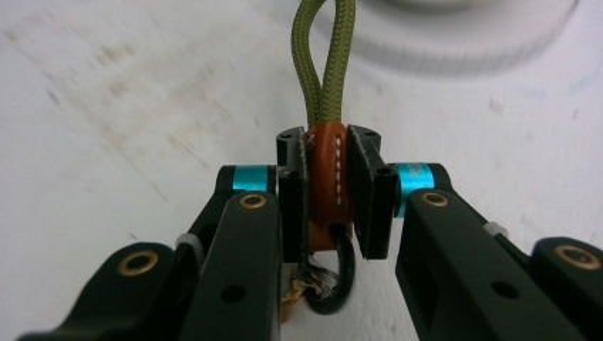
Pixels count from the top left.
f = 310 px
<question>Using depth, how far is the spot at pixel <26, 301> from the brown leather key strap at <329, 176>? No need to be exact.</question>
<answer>5 inches</answer>
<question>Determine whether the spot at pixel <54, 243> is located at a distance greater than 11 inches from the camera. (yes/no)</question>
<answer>no</answer>
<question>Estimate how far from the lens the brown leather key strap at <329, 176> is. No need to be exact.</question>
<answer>4 inches</answer>
